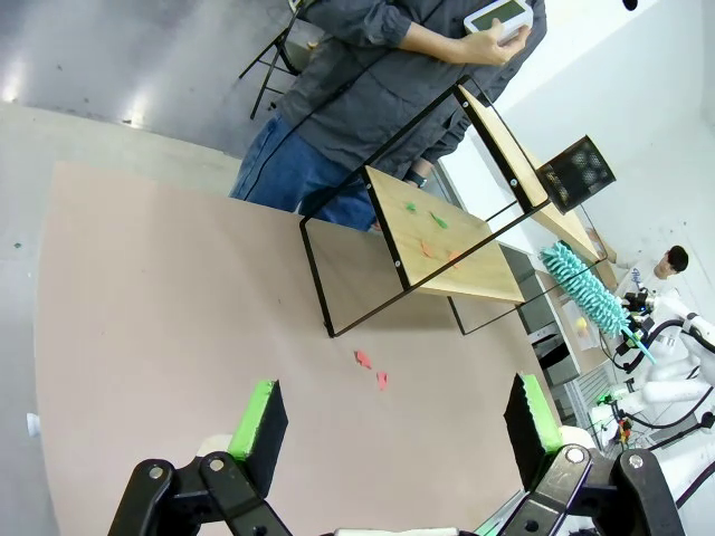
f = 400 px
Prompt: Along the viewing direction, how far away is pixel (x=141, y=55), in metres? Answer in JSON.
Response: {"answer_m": 2.001}

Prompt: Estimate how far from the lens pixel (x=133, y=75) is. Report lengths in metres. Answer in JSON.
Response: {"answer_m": 1.878}

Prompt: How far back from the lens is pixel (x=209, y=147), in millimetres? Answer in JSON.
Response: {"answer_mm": 2038}

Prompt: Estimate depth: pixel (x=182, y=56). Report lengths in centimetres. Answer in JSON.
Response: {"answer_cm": 227.5}

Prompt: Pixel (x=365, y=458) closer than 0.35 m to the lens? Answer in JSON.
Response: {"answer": false}

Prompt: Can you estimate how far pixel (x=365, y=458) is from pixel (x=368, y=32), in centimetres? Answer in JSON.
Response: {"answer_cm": 62.4}

